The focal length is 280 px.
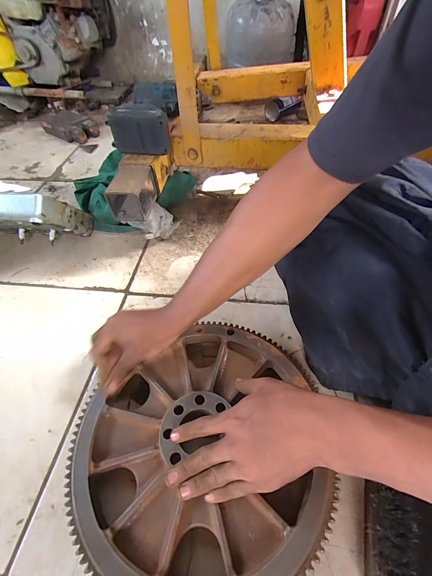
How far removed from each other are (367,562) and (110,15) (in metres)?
1.650

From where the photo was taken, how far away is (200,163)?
0.645 meters

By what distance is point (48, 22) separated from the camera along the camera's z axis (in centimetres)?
95.3

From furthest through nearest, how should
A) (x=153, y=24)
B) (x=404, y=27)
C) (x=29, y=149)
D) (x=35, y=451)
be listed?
(x=153, y=24) > (x=29, y=149) > (x=35, y=451) > (x=404, y=27)

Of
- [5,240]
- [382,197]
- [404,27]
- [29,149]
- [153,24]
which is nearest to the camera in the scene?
[404,27]

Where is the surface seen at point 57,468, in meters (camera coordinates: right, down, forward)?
(-0.208, 0.237, 0.365)

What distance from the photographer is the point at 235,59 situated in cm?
98.5

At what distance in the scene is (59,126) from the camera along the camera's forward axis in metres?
0.961

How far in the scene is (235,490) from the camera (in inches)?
11.05

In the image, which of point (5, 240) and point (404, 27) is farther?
point (5, 240)

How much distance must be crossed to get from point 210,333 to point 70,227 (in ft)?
1.297

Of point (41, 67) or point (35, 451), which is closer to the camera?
point (35, 451)

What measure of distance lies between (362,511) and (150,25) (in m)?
1.592

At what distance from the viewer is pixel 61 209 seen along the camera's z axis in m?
0.550

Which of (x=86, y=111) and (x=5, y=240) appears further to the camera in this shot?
(x=86, y=111)

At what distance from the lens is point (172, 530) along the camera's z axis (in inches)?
11.40

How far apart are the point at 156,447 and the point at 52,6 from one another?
4.384ft

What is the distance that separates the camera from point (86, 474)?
1.043ft

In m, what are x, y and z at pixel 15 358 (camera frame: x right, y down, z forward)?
(-0.341, 0.120, 0.474)

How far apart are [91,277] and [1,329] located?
0.181 meters

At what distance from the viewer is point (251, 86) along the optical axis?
859 millimetres

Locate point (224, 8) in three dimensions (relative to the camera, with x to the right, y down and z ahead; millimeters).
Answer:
(30, -961, 954)

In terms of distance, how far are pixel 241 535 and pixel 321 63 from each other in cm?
86.2
